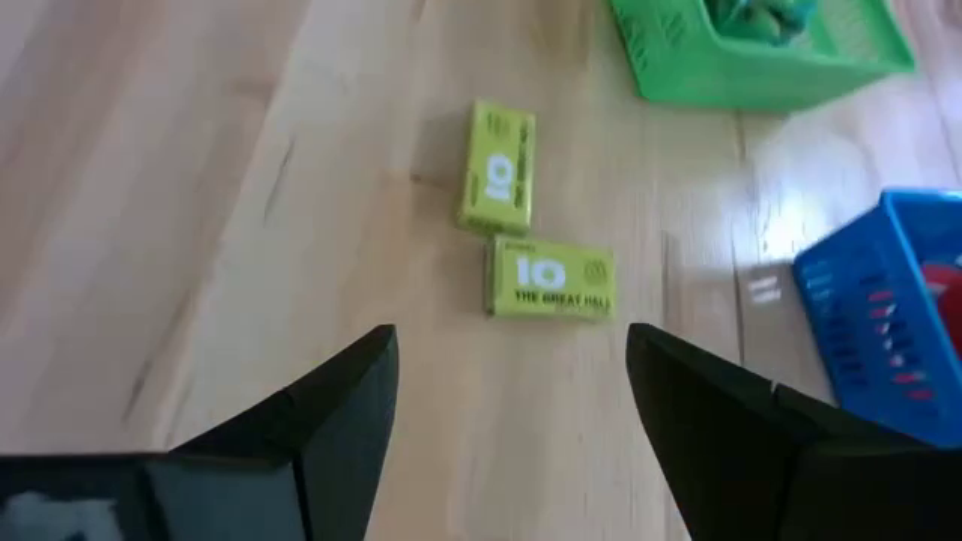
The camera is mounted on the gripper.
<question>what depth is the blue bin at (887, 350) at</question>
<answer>21.2cm.</answer>
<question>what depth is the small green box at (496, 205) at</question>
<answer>19.4cm.</answer>
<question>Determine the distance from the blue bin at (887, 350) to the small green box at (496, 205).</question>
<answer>18.3cm.</answer>
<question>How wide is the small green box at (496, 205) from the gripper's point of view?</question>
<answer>2.7cm.</answer>
